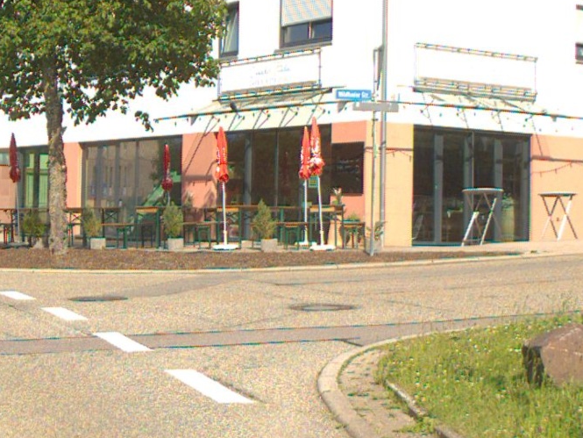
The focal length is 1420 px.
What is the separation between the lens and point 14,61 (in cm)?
2656

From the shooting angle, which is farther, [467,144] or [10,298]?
[467,144]

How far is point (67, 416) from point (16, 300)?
9.60 metres

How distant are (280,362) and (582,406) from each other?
4404mm

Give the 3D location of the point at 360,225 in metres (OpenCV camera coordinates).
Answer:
(1.25, 0.11, 26.39)

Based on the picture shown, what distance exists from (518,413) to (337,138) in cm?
2188

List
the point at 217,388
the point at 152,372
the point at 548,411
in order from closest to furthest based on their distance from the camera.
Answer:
the point at 548,411 < the point at 217,388 < the point at 152,372

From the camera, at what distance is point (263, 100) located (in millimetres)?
32001

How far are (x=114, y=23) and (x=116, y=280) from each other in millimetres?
4435

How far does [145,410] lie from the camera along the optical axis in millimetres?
9814

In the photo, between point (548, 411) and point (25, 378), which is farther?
point (25, 378)

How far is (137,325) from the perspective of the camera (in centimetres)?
1538

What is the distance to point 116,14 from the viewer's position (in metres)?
25.0

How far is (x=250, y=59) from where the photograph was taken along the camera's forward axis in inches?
1285

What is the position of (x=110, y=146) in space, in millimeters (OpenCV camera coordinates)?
(-4815, -1855, 37531)

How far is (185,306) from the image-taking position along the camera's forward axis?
17.4m

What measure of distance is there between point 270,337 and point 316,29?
1766cm

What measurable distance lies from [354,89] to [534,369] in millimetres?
20390

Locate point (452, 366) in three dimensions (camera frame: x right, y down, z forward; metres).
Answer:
(1.15, 1.01, 10.51)

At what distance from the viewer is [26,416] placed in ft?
30.9

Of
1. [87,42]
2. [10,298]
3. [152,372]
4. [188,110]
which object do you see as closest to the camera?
[152,372]

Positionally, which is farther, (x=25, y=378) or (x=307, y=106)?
(x=307, y=106)

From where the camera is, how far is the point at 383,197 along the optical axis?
29.6 meters
